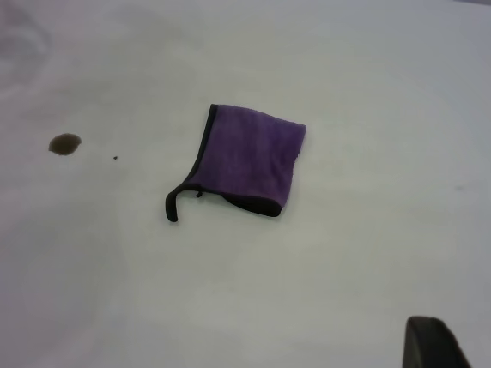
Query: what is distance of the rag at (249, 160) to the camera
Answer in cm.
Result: 56.7
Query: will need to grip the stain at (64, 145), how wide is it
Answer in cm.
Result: 3.0
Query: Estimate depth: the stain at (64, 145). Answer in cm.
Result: 57.9
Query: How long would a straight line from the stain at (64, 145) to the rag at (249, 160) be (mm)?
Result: 204
